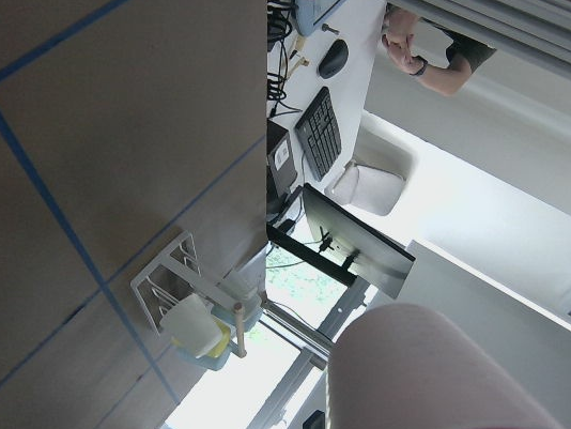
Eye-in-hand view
How far from the camera would you say the spot at <96, 244> is? (in inches)

Maybe 26.7 inches.

Tell me how far into the scene the spot at <255, 70> sits, measured from the camera. (in inches)

Somewhere near 30.9 inches.

Looking at this photo, what's the depth of the spot at <28, 325>? (in inches)

It's roughly 25.5 inches from the lens.

How far back from the lens is the spot at <495, 119>? (in inches)

Looks like 96.2 inches.

Estimate the camera's range to the spot at <5, 263>. (in inches)

Depth: 21.9 inches.

The spot at <550, 8> is how far from the camera? (in inches)

Approximately 18.0 inches.

